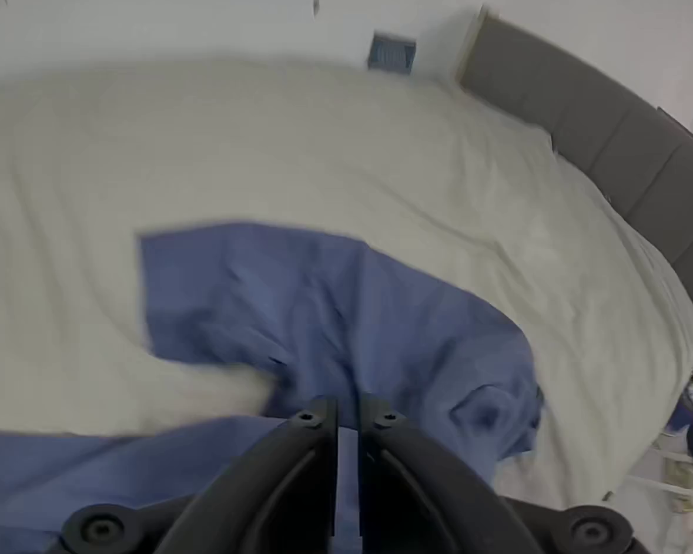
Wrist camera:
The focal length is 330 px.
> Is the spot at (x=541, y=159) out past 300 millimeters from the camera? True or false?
True
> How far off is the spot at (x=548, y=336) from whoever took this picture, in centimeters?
38.8 centimeters
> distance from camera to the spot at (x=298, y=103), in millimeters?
657 millimeters
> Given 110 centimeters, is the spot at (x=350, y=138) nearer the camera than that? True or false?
True
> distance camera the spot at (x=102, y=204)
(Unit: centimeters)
35.2 centimeters
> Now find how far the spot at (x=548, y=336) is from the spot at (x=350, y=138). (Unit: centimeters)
47.3 centimeters
